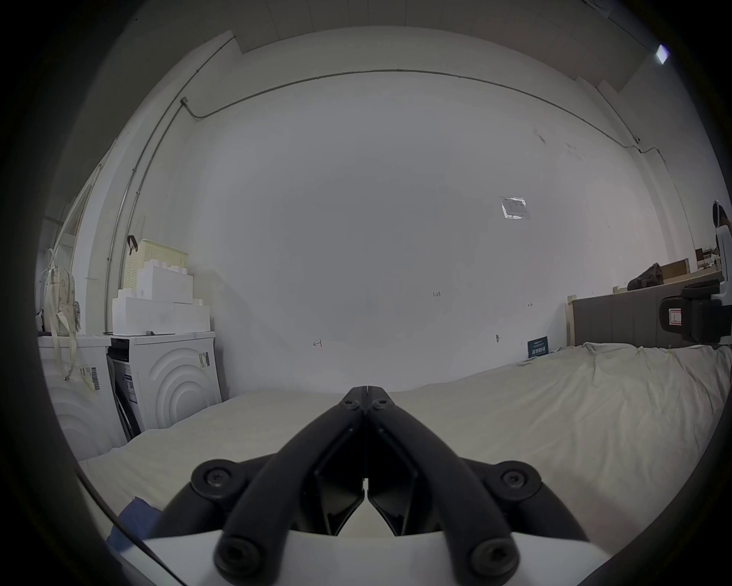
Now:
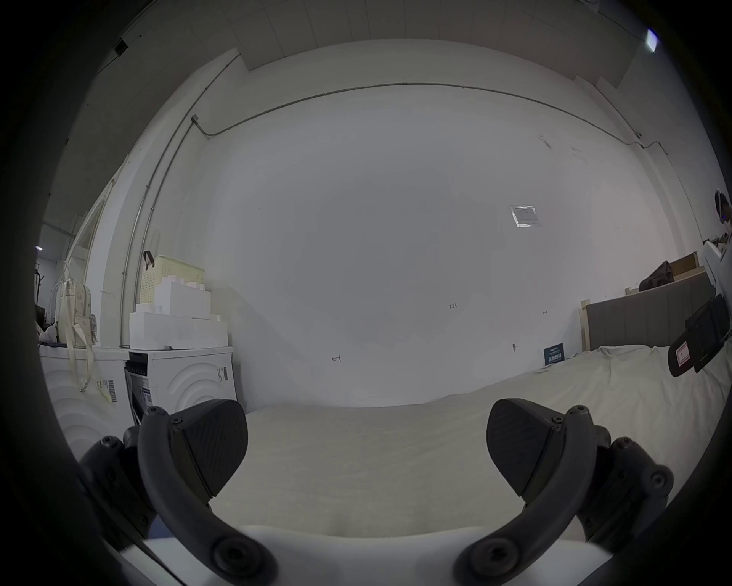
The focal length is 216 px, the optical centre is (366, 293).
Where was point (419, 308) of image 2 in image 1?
[401, 295]
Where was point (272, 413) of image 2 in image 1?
[252, 399]
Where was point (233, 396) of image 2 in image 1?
[215, 381]
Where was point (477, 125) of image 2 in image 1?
[471, 115]
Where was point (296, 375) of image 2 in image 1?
[277, 361]
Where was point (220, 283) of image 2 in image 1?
[203, 267]
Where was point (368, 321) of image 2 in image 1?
[349, 307]
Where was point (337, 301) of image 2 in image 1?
[319, 286]
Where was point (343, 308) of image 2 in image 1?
[325, 293]
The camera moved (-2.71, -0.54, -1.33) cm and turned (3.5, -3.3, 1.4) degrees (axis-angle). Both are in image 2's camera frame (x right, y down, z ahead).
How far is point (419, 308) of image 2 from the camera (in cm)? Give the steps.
In image 1: (401, 295)
Lens distortion: small
Without the rotation = (401, 295) rotated by (-3.5, 3.3, -1.4) degrees = (414, 307)
Parallax in x = 414 - 419 = -5 px, too small to triangulate
Estimated depth ≈ 110.7 cm
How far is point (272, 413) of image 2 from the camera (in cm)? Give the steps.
In image 1: (252, 399)
Lens distortion: too large to triangulate
Estimated depth ≈ 89.3 cm
